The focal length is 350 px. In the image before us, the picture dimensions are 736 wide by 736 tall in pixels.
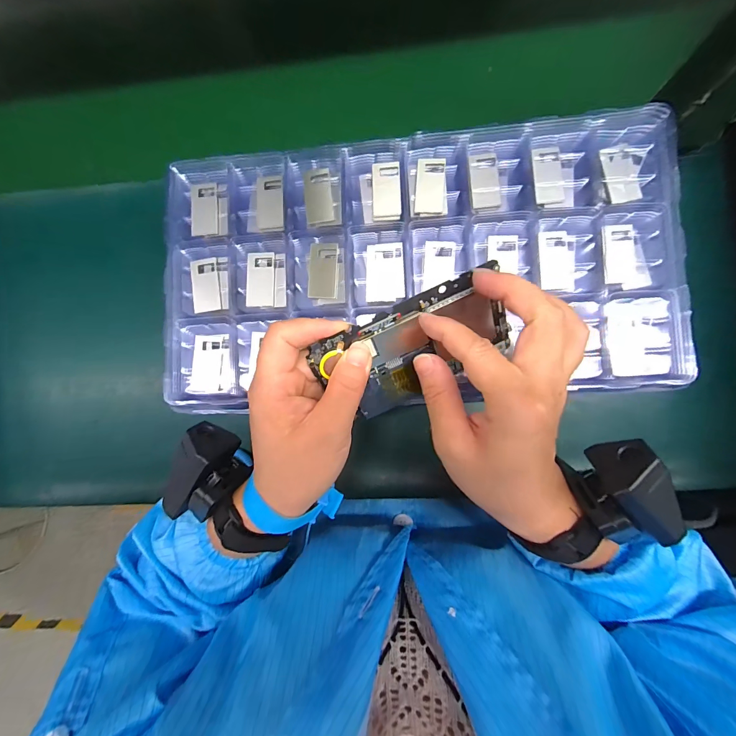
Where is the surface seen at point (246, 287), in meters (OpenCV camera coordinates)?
(-0.098, -0.065, 0.282)

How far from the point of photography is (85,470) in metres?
0.420

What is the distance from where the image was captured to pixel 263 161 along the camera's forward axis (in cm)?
28.8

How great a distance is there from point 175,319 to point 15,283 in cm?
26.5

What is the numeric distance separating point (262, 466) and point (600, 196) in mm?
311

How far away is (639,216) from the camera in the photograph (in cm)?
27.1

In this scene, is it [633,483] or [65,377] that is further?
[65,377]

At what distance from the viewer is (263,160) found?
0.288 metres

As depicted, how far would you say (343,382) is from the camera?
0.198 m

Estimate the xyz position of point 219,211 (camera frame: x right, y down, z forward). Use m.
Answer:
(-0.123, -0.129, 0.290)

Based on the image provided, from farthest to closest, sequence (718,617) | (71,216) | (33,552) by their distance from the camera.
1. (33,552)
2. (71,216)
3. (718,617)

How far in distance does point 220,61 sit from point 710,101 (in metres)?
0.680

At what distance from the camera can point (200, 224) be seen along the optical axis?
0.291m

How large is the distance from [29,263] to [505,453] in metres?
0.510

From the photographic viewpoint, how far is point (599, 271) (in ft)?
0.863

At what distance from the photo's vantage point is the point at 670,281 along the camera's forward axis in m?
0.255

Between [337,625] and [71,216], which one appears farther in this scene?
[71,216]

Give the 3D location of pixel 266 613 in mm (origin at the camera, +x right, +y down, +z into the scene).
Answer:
(-65, 158, 226)

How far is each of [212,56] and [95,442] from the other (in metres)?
0.636

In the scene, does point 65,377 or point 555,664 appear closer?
point 555,664

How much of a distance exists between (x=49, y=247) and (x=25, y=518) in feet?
4.023

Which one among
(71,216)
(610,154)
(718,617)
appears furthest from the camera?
(71,216)

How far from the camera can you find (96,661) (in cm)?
22.5
